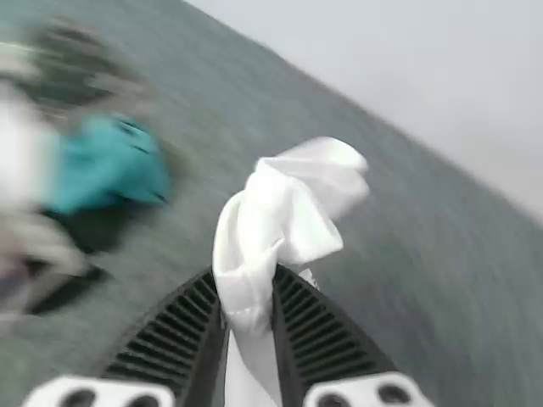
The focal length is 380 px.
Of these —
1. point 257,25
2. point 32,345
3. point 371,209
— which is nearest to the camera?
point 32,345

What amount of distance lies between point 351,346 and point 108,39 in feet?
1.83

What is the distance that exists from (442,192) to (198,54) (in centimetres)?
35.9

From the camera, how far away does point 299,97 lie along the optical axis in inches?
19.48

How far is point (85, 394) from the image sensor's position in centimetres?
7.1

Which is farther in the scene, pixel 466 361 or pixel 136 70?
pixel 136 70

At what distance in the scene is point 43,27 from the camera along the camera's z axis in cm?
53.1

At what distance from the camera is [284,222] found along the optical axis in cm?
13.9

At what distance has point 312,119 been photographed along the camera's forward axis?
1.562 feet

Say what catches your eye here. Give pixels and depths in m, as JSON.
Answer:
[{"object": "teal shirt", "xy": [106, 174], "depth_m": 0.386}, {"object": "white shirt", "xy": [284, 208], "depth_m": 0.139}]

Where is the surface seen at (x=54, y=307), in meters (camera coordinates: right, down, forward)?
(-0.193, 0.098, 0.352)

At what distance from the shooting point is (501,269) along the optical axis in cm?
39.5

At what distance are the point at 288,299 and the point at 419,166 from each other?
15.19 inches

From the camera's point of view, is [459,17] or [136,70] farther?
[136,70]

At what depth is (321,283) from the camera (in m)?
0.38

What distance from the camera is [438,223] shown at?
416 mm

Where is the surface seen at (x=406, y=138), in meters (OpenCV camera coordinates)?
(0.170, -0.074, 0.469)

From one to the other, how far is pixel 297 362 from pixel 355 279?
1.008ft
